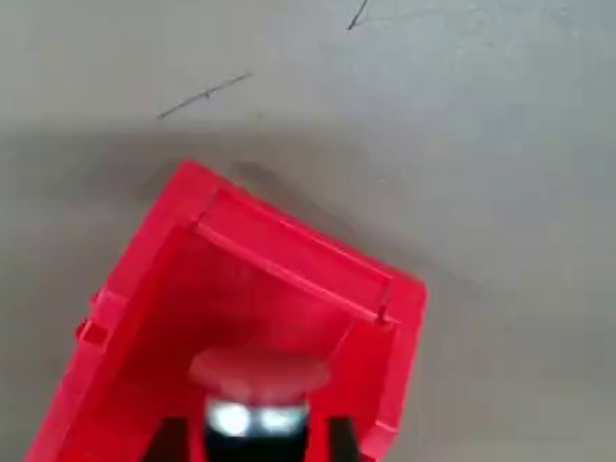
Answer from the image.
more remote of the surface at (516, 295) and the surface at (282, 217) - The surface at (516, 295)
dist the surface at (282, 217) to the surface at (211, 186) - 3.0 centimetres
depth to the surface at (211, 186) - 21.4 centimetres
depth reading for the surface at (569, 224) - 24.9 centimetres
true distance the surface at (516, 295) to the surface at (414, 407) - 7.4 centimetres
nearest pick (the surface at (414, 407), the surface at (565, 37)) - The surface at (565, 37)
